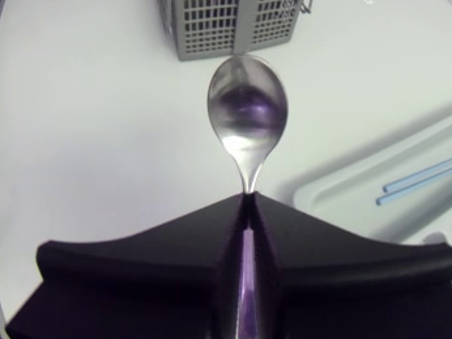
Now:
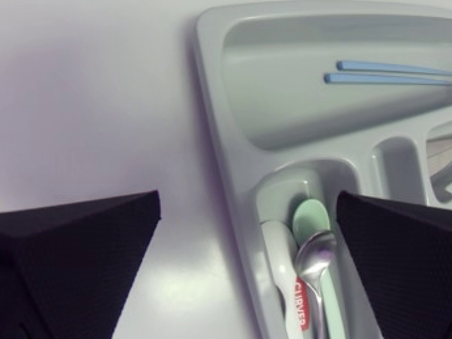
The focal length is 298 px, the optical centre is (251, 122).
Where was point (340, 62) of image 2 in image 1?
[385, 186]
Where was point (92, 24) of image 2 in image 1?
[213, 203]
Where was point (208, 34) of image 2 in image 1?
[300, 203]
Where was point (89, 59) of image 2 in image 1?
hidden
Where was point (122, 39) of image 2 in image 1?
hidden
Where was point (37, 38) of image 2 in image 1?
[174, 219]
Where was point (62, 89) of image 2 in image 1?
hidden
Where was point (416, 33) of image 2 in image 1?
[437, 139]
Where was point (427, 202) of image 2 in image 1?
out of view
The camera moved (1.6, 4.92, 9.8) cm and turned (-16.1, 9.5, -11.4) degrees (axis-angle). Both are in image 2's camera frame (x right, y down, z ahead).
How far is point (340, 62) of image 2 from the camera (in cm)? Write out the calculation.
In image 1: (385, 186)
Lens distortion: too large to triangulate
Depth by eye ≈ 21.2 cm
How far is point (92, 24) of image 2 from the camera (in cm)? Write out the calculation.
In image 1: (213, 203)
Lens distortion: too large to triangulate
Depth by eye ≈ 15.9 cm
